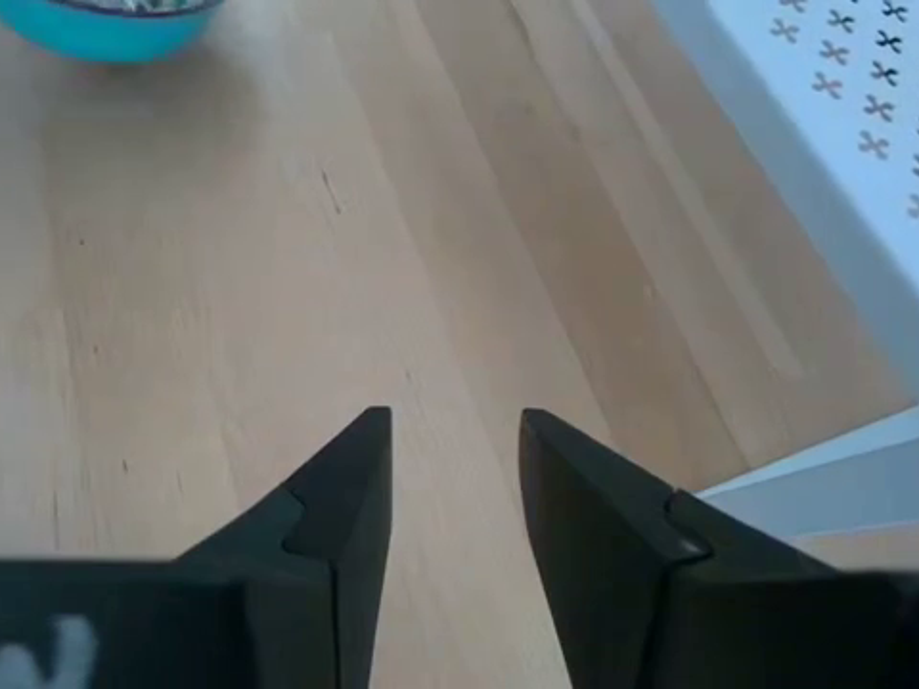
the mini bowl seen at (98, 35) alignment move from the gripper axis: 12.3 cm to the left, 8.4 cm up.
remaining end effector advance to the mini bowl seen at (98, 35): 16.4 cm.
